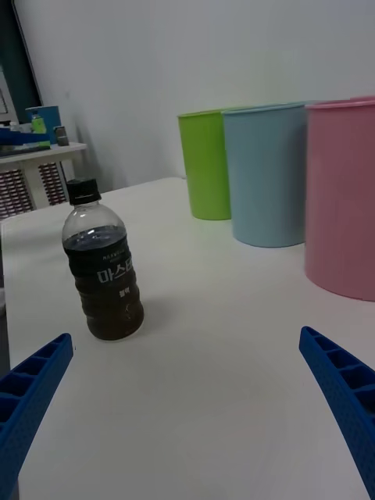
Question: How wide do my fingers need to spread to hold the PET bottle?
A. 7 cm B. 4 cm
Answer: A

Question: Estimate the distance between the camera and the pink bin near [344, 195].
A. 33 cm B. 57 cm
Answer: A

Question: Work out how far the lime green bin near [205, 162] is from the camera's viewpoint.
A. 13 cm B. 29 cm C. 63 cm
Answer: C

Question: Work out how long the PET bottle is.
A. 10 cm B. 5 cm C. 18 cm
Answer: C

